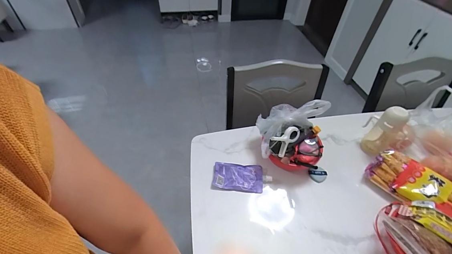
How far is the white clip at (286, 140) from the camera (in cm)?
65.6
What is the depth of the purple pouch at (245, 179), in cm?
68.9
